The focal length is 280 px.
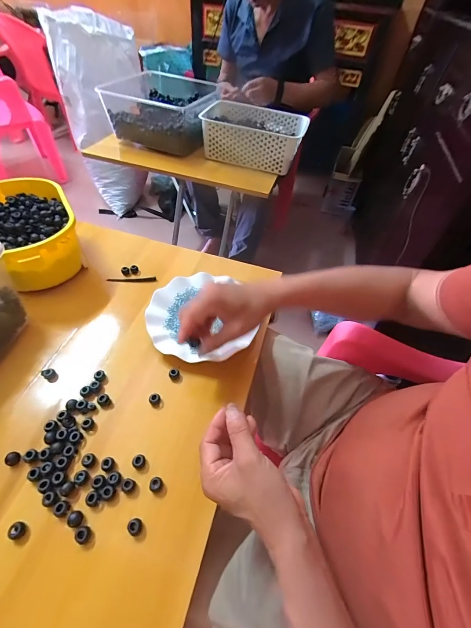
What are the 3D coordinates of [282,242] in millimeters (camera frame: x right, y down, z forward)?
(265, -396, 1591)

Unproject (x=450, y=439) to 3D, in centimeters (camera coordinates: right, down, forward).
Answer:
(19.3, 11.3, 25.4)

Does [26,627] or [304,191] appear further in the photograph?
[304,191]

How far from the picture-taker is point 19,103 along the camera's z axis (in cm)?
144.3

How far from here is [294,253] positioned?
5.318 ft

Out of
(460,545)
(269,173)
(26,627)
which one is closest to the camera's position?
(460,545)

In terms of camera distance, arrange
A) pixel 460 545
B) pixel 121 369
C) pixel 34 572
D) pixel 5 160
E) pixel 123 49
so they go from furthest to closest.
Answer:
1. pixel 5 160
2. pixel 123 49
3. pixel 121 369
4. pixel 34 572
5. pixel 460 545

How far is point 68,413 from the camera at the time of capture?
0.37m

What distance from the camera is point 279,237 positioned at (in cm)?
157.8

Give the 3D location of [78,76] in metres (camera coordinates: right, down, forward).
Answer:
(-0.683, -1.031, 1.244)

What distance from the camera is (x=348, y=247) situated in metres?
1.58

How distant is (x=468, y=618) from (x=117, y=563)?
30.0 centimetres

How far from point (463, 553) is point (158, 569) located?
0.28 meters

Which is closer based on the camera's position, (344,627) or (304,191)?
(344,627)

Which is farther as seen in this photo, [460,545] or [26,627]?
[26,627]

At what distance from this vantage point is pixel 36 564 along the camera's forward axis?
279 millimetres

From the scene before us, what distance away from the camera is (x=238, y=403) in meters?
0.43

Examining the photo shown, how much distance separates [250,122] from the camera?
0.97 m

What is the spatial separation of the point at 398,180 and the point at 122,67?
4.357 ft

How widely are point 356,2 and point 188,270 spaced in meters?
1.51

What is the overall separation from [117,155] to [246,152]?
0.40 meters

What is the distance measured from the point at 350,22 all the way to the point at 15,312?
1.83 m

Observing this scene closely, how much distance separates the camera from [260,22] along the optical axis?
103.9 cm
